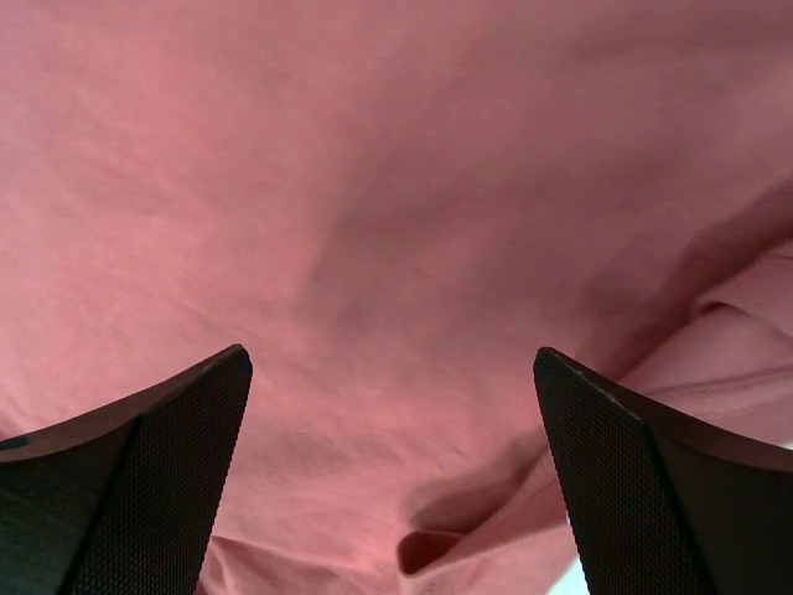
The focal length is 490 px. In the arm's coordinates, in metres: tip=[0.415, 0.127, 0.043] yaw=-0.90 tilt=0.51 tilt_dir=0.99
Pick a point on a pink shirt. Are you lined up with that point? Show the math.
Pink shirt: at (394, 197)
Spot straight below the gripper: (402, 320)
Error right in the picture ≈ -0.004 m
Error up in the picture ≈ 0.044 m
Picture right, in the arm's axes = (cos(yaw), sin(yaw)) = (cos(-0.90), sin(-0.90)) = (0.622, -0.783)
Picture up, in the arm's axes = (-sin(yaw), cos(yaw)) = (0.783, 0.622)
Move = error right × picture right + error up × picture up = -0.004 × (0.622, -0.783) + 0.044 × (0.783, 0.622) = (0.032, 0.030) m
Goal = tip + move = (0.415, 0.127) + (0.032, 0.030) = (0.447, 0.157) m
Distance to move = √(0.032² + 0.030²) = 0.044 m
Lined up (within 0.02 m)? 0.044 ≥ 0.02, so no
